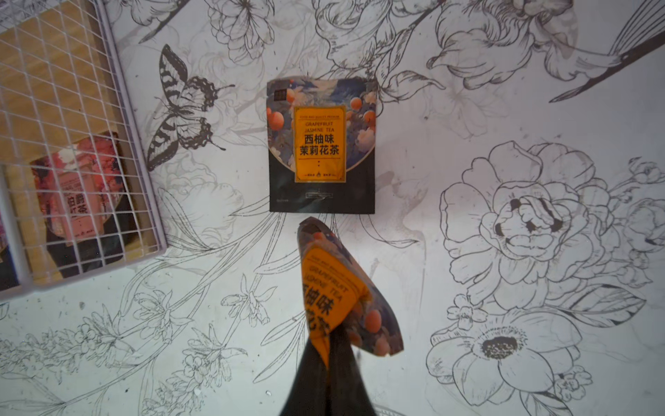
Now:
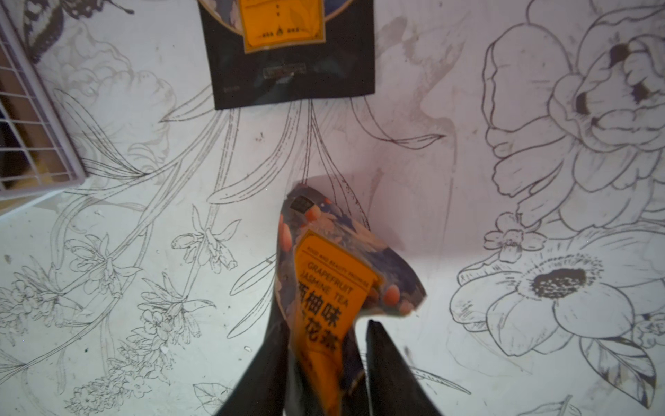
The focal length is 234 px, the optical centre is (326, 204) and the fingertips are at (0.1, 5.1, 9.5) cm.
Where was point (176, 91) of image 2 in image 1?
[244, 197]
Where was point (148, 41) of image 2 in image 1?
[231, 166]
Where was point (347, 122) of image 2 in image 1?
[356, 227]
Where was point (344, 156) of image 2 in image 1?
[353, 248]
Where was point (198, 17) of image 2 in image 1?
[267, 158]
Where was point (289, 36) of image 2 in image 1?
[324, 177]
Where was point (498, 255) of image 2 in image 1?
[457, 324]
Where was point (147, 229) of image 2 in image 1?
[204, 289]
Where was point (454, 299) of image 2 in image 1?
[429, 356]
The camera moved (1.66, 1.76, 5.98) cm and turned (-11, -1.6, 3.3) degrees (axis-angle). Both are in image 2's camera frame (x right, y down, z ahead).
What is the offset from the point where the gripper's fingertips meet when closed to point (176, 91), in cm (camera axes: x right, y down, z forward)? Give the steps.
In image 1: (244, 197)
Lens distortion: small
With the camera's turn undone = (244, 197) rotated by (11, 1.6, -3.3) degrees = (248, 156)
Shift in x = 248 − 176 = 72 px
Pixels from centre = 248 − 326 = -78 px
Depth = (focal length × move right − pixels from centre × move ahead) / shift = (234 × 1.66 − (-78) × 5.98) / 72 = (388.44 − (-466.44)) / 72 = 854.88 / 72 = 11.9 cm
Right of the camera ≈ -7.7 cm
Down from the camera ≈ -5.4 cm
Offset = (right, down, depth) − fingertips = (-7.7, -5.4, 11.9) − (0.1, 5.1, 9.5) = (-7.8, -10.5, 2.4) cm
Would the fingertips close on that exact spot? no
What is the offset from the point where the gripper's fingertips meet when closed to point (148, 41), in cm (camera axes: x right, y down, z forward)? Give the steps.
In image 1: (231, 166)
Lens distortion: small
With the camera's turn undone = (231, 166) rotated by (11, 1.6, -3.3) degrees = (231, 124)
Shift in x = 231 − 148 = 83 px
Pixels from centre = 231 − 326 = -95 px
Depth = (focal length × move right − pixels from centre × move ahead) / shift = (234 × 1.66 − (-95) × 5.98) / 83 = (388.44 − (-568.1)) / 83 = 956.54 / 83 = 11.5 cm
Right of the camera ≈ -8.8 cm
Down from the camera ≈ -7.5 cm
Offset = (right, down, depth) − fingertips = (-8.8, -7.5, 11.5) − (0.1, 5.1, 9.5) = (-8.9, -12.6, 2.0) cm
Would the fingertips close on that exact spot? no
